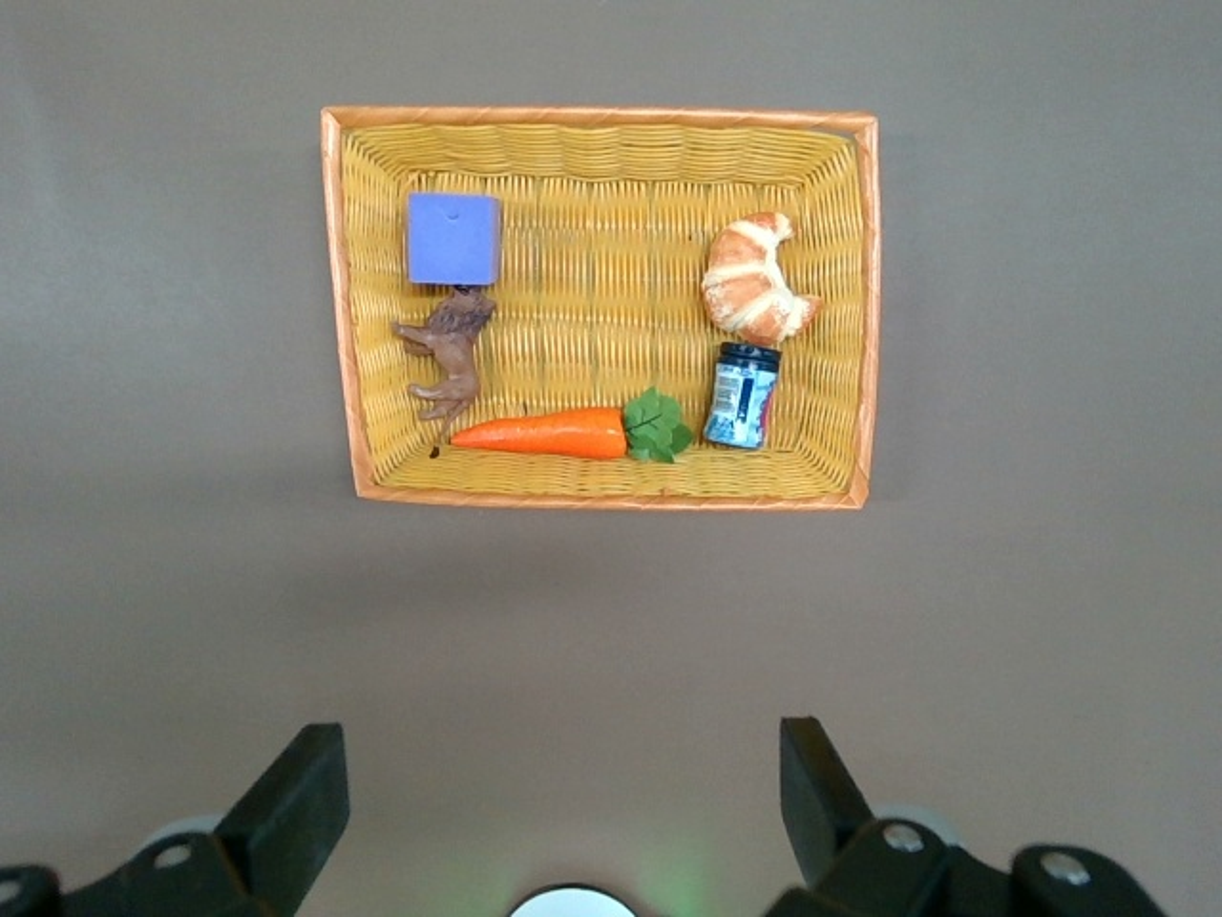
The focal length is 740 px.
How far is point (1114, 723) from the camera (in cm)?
65.2
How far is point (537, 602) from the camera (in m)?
0.64
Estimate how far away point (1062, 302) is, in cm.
59.0
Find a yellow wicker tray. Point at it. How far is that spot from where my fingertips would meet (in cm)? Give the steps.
Where the fingertips would meet: at (566, 730), depth ≈ 16.4 cm
Yellow wicker tray: at (617, 195), depth ≈ 57.7 cm
Forward = object depth - fingertip depth = 57.7 - 16.4 = 41.3 cm
Right of the fingertips ≈ 1.2 cm
Down from the fingertips ≈ -26.7 cm
Straight-line distance = √(forward² + right² + down²) = √(41.3² + 1.2² + (-26.7)²) = 49.2 cm
